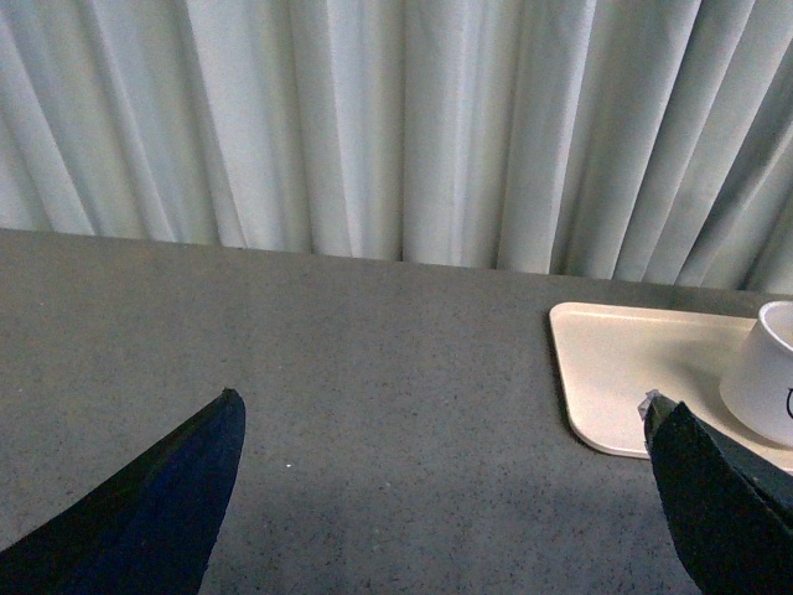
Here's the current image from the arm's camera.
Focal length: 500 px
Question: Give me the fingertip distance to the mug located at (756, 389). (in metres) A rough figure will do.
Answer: 0.40 metres.

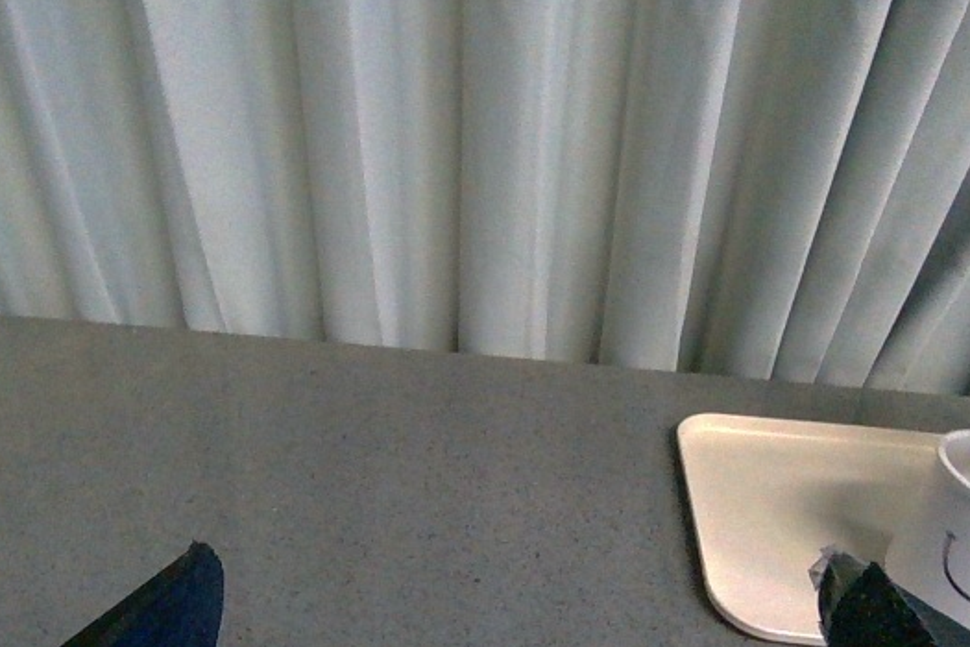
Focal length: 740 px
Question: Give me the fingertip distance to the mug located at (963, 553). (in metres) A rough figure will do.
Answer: 0.40 metres.

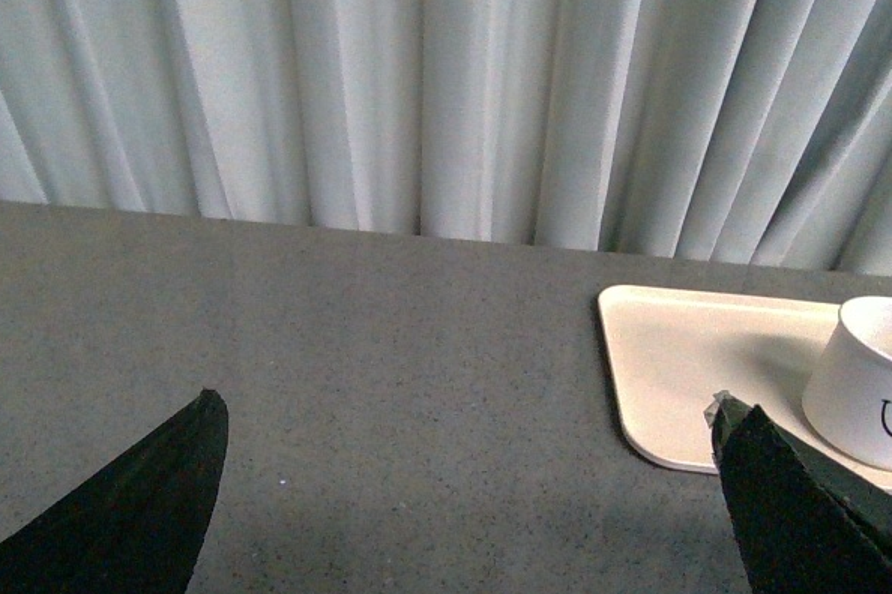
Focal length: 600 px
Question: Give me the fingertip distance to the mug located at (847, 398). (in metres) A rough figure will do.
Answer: 0.40 metres.

